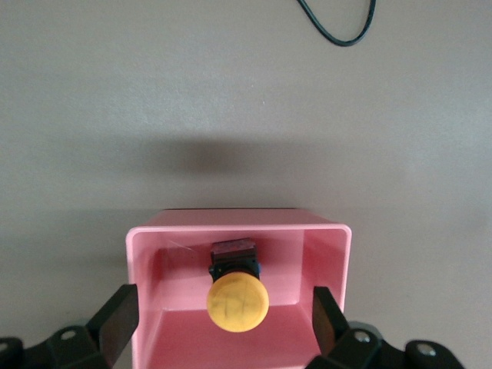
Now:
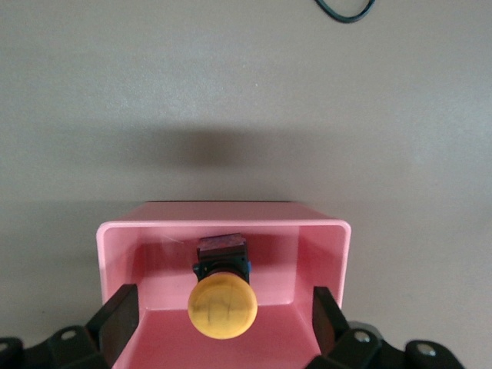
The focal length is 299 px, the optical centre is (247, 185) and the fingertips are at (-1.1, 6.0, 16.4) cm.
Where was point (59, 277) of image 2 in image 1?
[83, 280]
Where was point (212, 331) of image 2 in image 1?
[228, 325]
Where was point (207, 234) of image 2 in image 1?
[220, 239]
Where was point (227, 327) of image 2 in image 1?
[242, 320]
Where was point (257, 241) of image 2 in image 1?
[265, 244]
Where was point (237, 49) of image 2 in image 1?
[246, 71]
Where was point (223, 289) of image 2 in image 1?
[239, 286]
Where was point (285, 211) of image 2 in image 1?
[291, 217]
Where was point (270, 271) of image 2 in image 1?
[277, 273]
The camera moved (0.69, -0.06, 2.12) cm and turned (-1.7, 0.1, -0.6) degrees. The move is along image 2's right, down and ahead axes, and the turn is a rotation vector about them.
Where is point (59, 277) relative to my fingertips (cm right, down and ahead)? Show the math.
Match in image 1: (83, 280)
Lens distortion: small
Without the rotation = (83, 280) rotated by (1.7, -0.1, 0.6) degrees = (83, 269)
Parallax in x = 83 − 59 = 24 px
Pixels from centre = 83 − 247 = -164 px
Depth = (focal length × move right − pixels from centre × move ahead) ÷ parallax = (299 × 0.69 − (-164) × 2.12) ÷ 24 = (206.31 − (-347.68)) ÷ 24 = 553.99 ÷ 24 = 23.1 cm
Right of the camera ≈ -14.8 cm
Down from the camera ≈ 7.2 cm
From the fingertips = (right, down, depth) − fingertips = (-14.8, 7.2, 23.1) − (-1.1, 6.0, 16.4) = (-13.7, 1.2, 6.7) cm
If I closed now, would that point be between the fingertips? no
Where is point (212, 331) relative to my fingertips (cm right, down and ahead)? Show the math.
Match in image 1: (228, 325)
Lens distortion: small
Without the rotation = (228, 325) rotated by (1.7, -0.1, 0.6) degrees = (226, 314)
Parallax in y = 314 − 331 = -17 px
Pixels from centre = 314 − 185 = 129 px
Depth = (focal length × move down − pixels from centre × move ahead) ÷ parallax = (299 × (-0.06) − 129 × 2.12) ÷ (-17) = (-17.94 − 273.48) ÷ (-17) = -291.42 ÷ (-17) = 17.1 cm
Right of the camera = (x − centre x) × depth ÷ focal length = (212 − 247) × 17.1 ÷ 299 = -2.0 cm
Down from the camera = (y − centre y) × depth ÷ focal length = (331 − 185) × 17.1 ÷ 299 = 8.3 cm
From the fingertips = (right, down, depth) − fingertips = (-2.0, 8.3, 17.1) − (-1.1, 6.0, 16.4) = (-0.9, 2.3, 0.7) cm
If I closed now, would that point be between the fingertips? no
